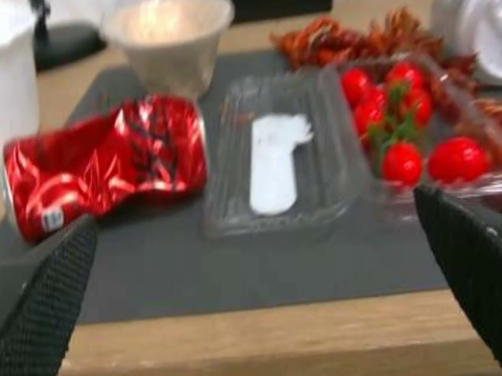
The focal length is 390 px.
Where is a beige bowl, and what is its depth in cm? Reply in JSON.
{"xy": [166, 52], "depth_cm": 36.5}
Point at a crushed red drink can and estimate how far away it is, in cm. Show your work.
Location: (143, 149)
Edges: (4, 197), (204, 133)
Apparent size = sqrt((204 - 4)^2 + (197 - 133)^2) = 210 px
Actual size ≈ 13.5 cm
Distance from the camera = focal length * actual size / apparent size = 390 * 13.5 / 210 = 25.1 cm
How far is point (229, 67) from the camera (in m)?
0.514
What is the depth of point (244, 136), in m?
0.354
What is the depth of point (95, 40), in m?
0.637
